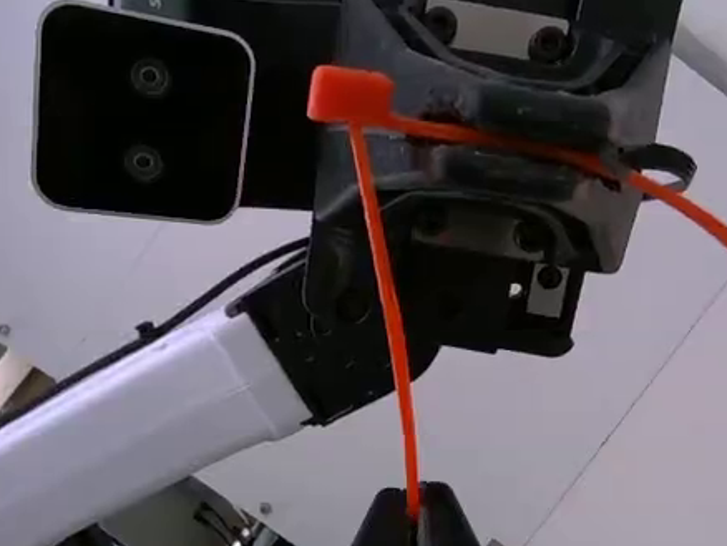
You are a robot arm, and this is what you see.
Could you estimate how far the spot at (719, 183) is from the camera? Give it in centimetres.
=> About 77.1 centimetres from the camera.
Which has the lower depth value, the spot at (9, 530) or the spot at (294, 196)?
=> The spot at (294, 196) is nearer the lens.
Out of the spot at (98, 495) and the spot at (709, 243), which is closer in?
=> Closer: the spot at (98, 495)
Not the pixel distance, the real one: how far is the spot at (719, 183) from the spot at (362, 105)? Give it in centimetres.
=> Roughly 83.6 centimetres.
Please tell me the depth of the spot at (362, 105) as seen from the camera. Give it in centimetres.
=> Depth: 6.7 centimetres.
If I'm looking through this camera, how far away is the spot at (156, 462)? Give it in centimetres.
=> 26.1 centimetres.
What's the spatial distance between the spot at (156, 462) and the spot at (709, 243)? Give it in centimetres.
=> My estimate is 73.3 centimetres.
